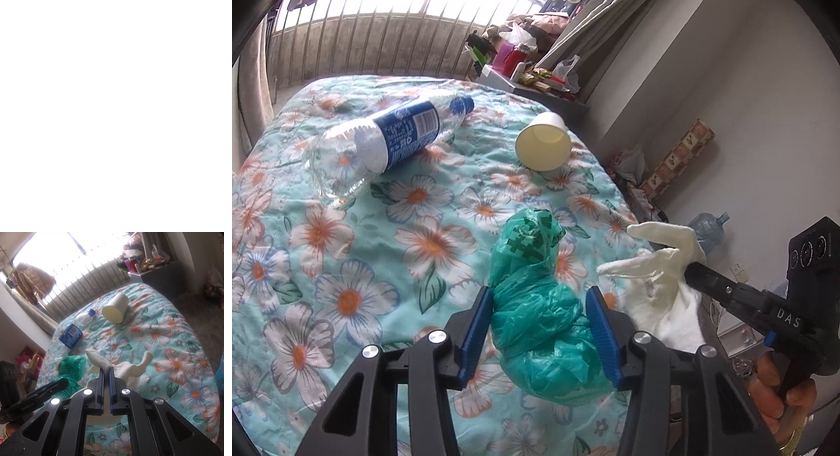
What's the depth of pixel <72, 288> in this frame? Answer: 2.06 m
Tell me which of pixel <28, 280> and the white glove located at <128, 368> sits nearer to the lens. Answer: the white glove located at <128, 368>
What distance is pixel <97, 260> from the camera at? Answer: 1.73 m
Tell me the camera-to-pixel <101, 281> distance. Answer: 2.09 m
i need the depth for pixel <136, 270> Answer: 0.97 m
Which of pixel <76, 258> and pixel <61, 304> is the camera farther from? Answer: pixel <61, 304>
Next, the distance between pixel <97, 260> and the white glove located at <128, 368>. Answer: 2.44 m
